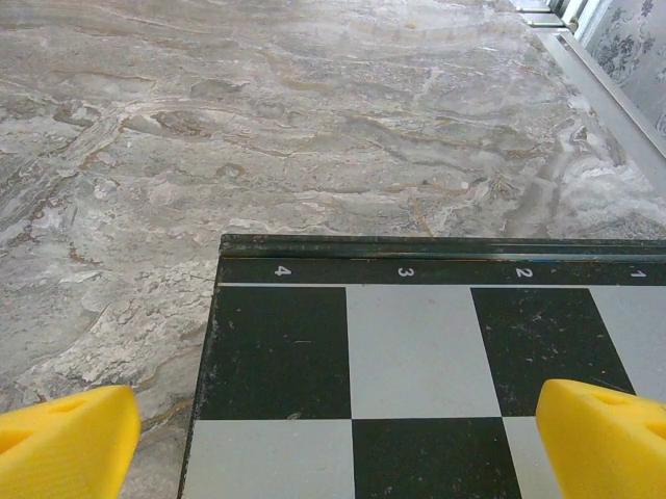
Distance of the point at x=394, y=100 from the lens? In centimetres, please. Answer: 26.1 cm
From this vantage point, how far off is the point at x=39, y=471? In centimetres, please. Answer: 6.5 cm
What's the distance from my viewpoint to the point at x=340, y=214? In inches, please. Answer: 7.9 in
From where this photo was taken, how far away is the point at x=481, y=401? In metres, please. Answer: 0.108 m
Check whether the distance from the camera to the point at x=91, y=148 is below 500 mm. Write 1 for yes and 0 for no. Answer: 1
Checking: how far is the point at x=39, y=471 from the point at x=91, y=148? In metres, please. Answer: 0.198 m
